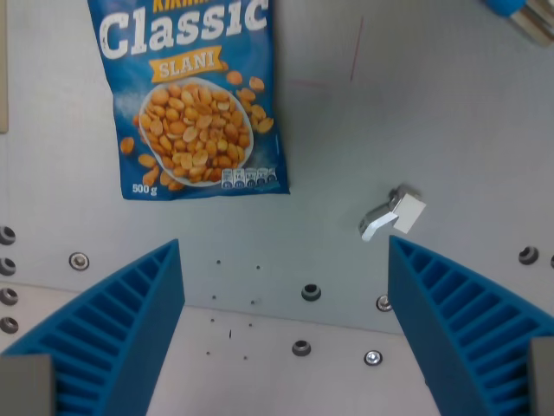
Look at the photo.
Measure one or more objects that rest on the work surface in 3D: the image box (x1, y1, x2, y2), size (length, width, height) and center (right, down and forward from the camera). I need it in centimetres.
1. silver metal latch: [358, 185, 426, 242], [5.7, 3.1, 2.1], [9.7, 0.7, 44.5] cm

